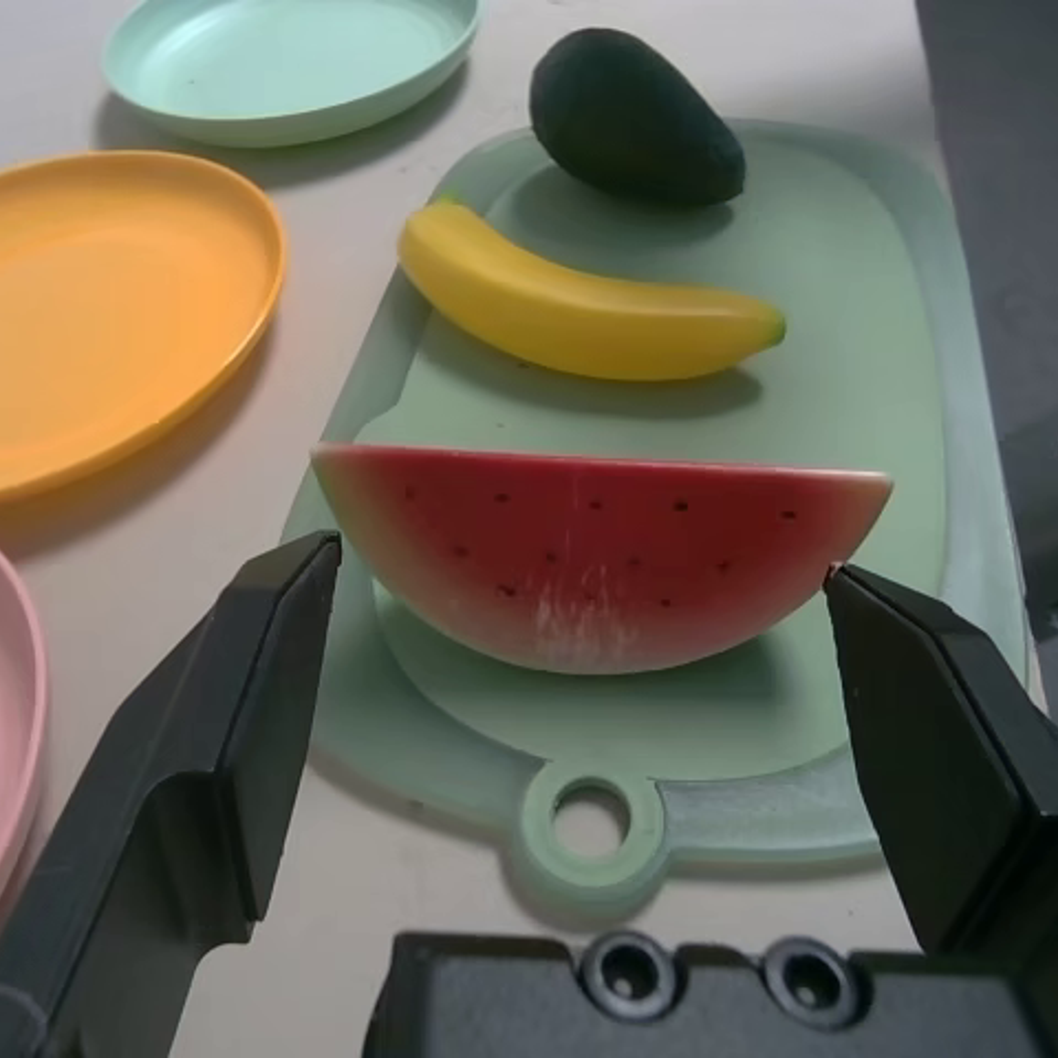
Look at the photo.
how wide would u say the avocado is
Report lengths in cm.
4.8
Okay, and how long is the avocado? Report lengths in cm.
7.6
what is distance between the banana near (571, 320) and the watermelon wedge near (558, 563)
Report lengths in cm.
10.6
